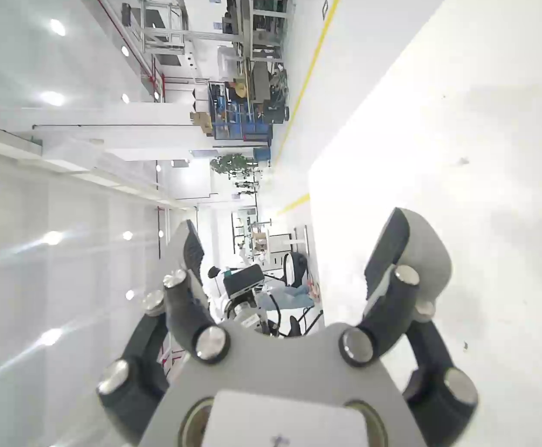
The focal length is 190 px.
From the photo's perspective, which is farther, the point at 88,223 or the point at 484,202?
the point at 88,223

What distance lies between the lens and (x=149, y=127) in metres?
5.033

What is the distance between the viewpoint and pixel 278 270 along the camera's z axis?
402.8 centimetres

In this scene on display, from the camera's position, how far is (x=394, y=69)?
261 mm

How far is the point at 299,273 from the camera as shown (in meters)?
3.099

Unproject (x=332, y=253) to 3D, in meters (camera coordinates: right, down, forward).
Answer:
(0.176, 0.081, 0.538)

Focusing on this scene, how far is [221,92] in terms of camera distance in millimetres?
4555

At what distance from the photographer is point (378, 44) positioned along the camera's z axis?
116.2cm

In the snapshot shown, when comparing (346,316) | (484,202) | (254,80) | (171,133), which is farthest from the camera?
(171,133)

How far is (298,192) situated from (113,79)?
234.73 inches

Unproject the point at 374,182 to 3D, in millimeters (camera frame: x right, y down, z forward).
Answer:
(191, -76, 331)

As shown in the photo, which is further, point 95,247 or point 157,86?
point 157,86

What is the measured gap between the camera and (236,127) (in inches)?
197.88

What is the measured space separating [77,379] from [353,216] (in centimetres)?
590.1

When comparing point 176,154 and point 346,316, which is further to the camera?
point 176,154

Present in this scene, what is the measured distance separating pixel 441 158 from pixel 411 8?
1.437 metres

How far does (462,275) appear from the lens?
0.650 ft

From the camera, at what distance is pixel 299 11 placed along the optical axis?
253.4 cm

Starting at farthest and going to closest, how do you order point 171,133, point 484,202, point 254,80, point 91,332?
1. point 171,133
2. point 91,332
3. point 254,80
4. point 484,202

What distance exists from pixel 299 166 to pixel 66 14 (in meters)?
6.230

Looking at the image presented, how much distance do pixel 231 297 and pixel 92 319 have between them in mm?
5851

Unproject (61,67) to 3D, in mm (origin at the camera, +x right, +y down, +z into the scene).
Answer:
(-4360, -3284, 4098)

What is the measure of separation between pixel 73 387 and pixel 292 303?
14.225ft
